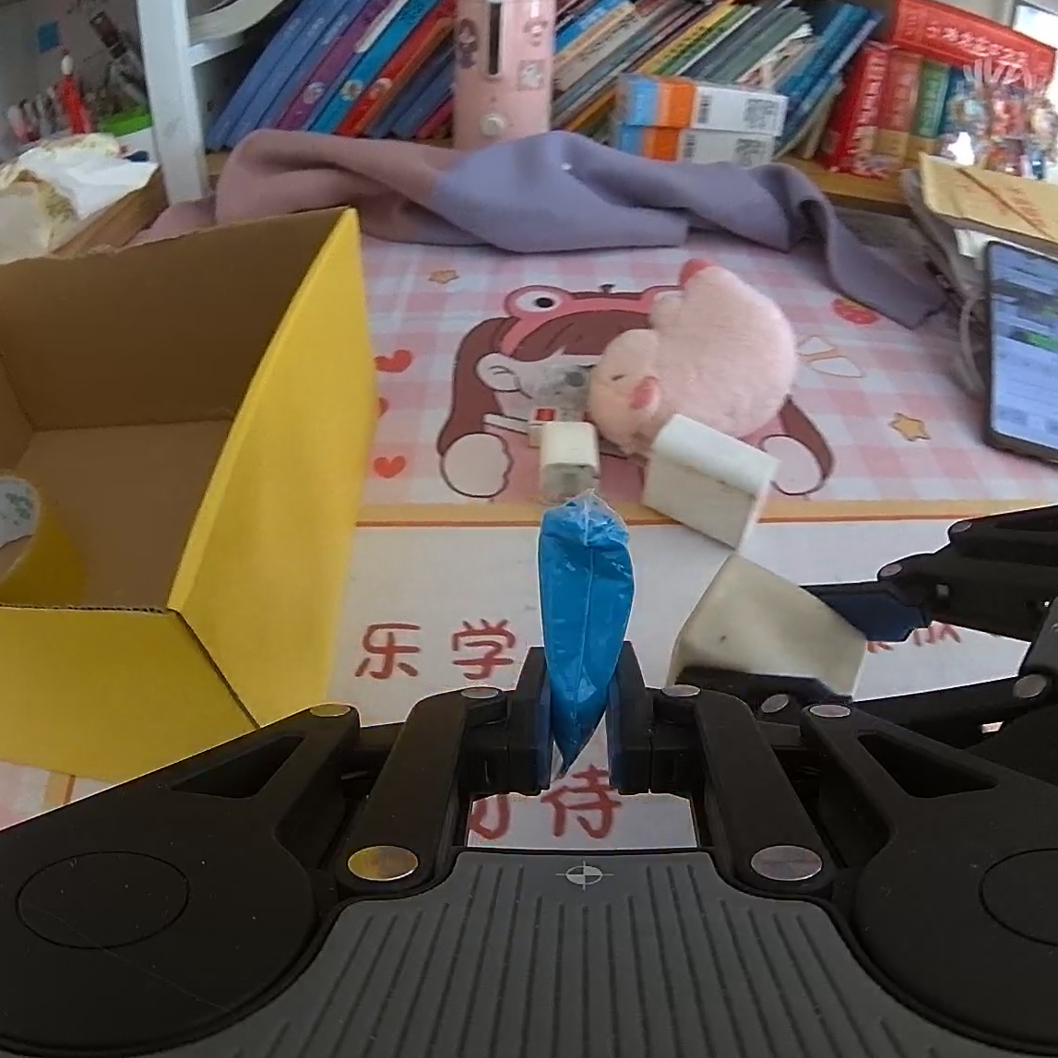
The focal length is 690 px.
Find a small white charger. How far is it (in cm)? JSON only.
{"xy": [569, 459], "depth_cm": 30.5}
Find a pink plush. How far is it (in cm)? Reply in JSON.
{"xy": [706, 358], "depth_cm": 31.2}
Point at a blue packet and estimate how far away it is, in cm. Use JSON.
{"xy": [583, 598], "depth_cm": 12.8}
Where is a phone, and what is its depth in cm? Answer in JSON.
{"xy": [1035, 353], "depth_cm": 38.6}
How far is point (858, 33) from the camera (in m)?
0.518
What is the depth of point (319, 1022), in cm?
3.8
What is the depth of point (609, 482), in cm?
33.5
